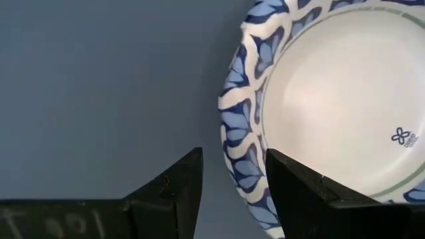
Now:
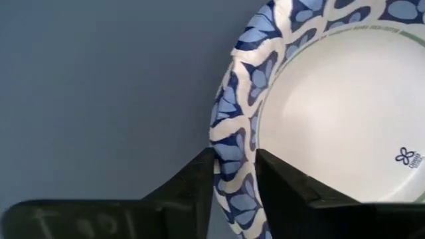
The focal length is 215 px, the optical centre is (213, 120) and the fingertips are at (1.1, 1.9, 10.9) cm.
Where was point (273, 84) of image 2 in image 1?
[278, 62]
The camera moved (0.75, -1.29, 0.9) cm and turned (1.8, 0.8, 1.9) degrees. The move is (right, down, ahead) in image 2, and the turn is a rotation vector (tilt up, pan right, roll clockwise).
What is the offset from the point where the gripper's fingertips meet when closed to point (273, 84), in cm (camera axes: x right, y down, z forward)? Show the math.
Match in image 1: (278, 62)
Lens distortion: small
Corrected for the turn = (278, 62) rotated by (-1.8, -0.8, -1.9) degrees = (272, 67)
Shift in y = 67 - 84 = -17 px
Pixels from centre = 67 - 120 = -53 px
Depth = (focal length * move down - pixels from centre * move ahead) / shift = (215 * (-1.29) - (-53) * 0.9) / (-17) = (-277.35 - (-47.7)) / (-17) = -229.65 / (-17) = 13.5 cm
Right of the camera = (x - centre x) * depth / focal length = (273 - 213) * 13.5 / 215 = 3.8 cm
Down from the camera = (y - centre y) * depth / focal length = (84 - 120) * 13.5 / 215 = -2.3 cm
Offset = (right, down, depth) - fingertips = (3.8, -2.3, 13.5) - (1.1, 1.9, 10.9) = (2.7, -4.2, 2.6) cm
Between the fingers? no
